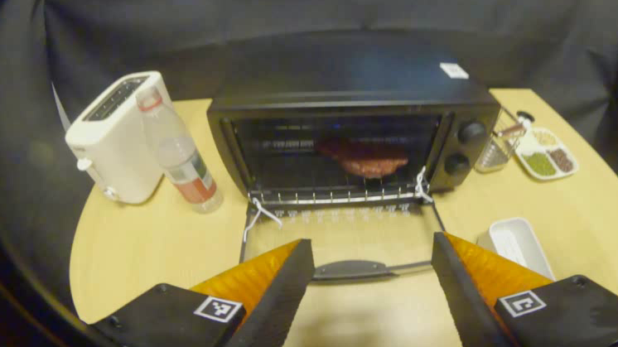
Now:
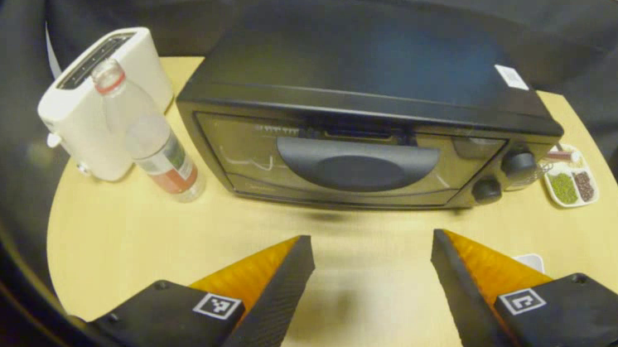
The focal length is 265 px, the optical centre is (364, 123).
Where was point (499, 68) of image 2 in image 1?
[443, 65]
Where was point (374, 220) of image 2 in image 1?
[372, 216]
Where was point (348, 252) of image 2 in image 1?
[349, 238]
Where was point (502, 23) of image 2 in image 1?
[460, 34]
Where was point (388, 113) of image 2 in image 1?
moved
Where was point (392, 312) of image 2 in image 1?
[396, 287]
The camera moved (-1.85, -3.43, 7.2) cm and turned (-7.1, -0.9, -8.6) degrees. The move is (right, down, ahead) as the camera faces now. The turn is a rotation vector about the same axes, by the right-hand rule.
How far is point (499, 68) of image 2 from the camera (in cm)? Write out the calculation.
In image 1: (443, 65)
Lens distortion: too large to triangulate
Estimated depth: about 24.2 cm
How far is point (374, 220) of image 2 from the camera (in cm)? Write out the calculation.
In image 1: (372, 216)
Lens distortion: too large to triangulate
Estimated depth: about 28.9 cm
